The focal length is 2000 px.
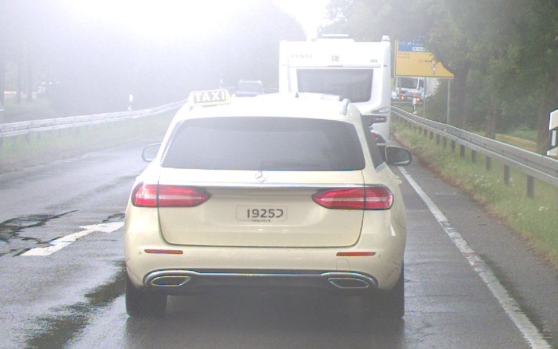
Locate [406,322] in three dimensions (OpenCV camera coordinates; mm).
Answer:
(827, 948, 12927)

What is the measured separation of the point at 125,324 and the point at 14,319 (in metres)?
1.79

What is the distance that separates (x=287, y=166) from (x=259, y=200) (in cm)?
27

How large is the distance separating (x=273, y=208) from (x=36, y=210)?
42.8 ft

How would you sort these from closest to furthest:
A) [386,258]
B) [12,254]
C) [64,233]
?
[386,258] → [12,254] → [64,233]

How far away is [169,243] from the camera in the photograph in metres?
12.2

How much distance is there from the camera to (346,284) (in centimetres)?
1211

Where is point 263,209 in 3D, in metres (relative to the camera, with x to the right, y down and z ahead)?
(-0.09, 0.21, 12.25)

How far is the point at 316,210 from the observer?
12059mm

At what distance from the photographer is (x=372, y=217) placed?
481 inches

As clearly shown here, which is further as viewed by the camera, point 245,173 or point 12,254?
point 12,254

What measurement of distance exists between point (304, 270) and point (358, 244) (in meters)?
0.37

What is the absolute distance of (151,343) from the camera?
12.1 meters

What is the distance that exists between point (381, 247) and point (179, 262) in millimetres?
1234

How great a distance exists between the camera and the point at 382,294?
12.2 m

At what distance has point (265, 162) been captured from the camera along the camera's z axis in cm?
1221

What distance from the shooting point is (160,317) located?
12.9m

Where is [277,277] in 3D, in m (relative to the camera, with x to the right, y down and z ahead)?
(-0.01, 0.61, 12.09)

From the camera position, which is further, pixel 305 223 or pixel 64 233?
pixel 64 233

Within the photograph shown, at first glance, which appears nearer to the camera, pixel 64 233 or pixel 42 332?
pixel 42 332

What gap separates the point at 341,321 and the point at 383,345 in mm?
293

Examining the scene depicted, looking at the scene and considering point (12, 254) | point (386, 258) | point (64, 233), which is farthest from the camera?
point (64, 233)

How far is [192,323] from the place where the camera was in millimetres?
12590
